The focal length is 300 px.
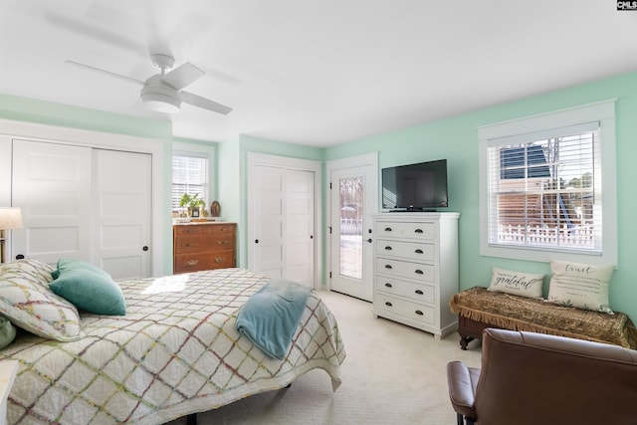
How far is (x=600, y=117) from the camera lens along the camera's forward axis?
2.61 m

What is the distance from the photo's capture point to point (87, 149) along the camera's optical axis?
3236 mm

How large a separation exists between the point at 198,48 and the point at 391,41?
1291mm

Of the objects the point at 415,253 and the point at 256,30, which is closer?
the point at 256,30

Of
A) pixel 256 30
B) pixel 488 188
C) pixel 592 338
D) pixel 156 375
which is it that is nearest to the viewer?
pixel 156 375

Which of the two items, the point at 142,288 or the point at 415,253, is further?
the point at 415,253

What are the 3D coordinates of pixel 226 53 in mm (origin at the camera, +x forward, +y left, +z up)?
(2127, 644, 1115)

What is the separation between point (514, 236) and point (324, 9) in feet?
9.41

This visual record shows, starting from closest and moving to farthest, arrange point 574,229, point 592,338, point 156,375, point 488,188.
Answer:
point 156,375 → point 592,338 → point 574,229 → point 488,188

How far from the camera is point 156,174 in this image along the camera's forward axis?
3670mm

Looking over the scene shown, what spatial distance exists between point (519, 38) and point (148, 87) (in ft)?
8.13

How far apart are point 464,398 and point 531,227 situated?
247 centimetres

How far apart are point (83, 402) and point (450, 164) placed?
380 centimetres

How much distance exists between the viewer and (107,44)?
1996mm

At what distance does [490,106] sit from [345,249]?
112 inches

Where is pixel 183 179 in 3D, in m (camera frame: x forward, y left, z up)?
(4.68, 2.08, 0.51)

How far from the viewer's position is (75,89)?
2.75 m

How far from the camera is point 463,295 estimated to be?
305 cm

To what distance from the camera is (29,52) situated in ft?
6.95

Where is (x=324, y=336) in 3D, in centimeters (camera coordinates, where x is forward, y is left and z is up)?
(224, -5, -92)

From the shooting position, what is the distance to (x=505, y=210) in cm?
326

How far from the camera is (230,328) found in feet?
6.05
